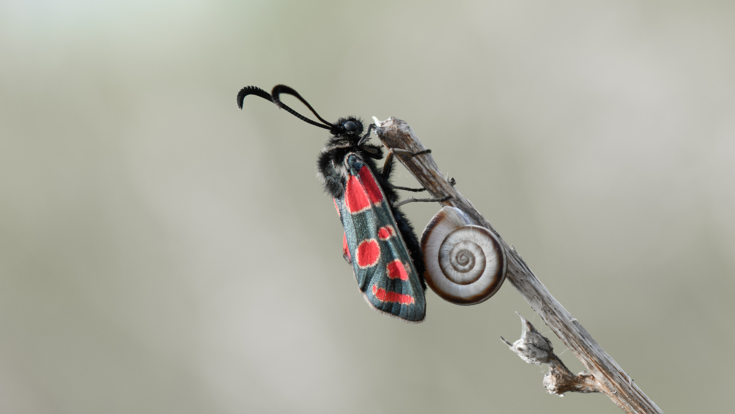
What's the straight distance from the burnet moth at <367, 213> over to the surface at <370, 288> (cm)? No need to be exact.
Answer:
1 centimeter
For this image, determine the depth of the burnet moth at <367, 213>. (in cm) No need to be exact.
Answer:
6 centimeters
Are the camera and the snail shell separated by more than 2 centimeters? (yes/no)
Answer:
yes
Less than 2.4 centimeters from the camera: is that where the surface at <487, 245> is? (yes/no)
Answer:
no
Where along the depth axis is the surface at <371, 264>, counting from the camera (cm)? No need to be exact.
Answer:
6 centimeters
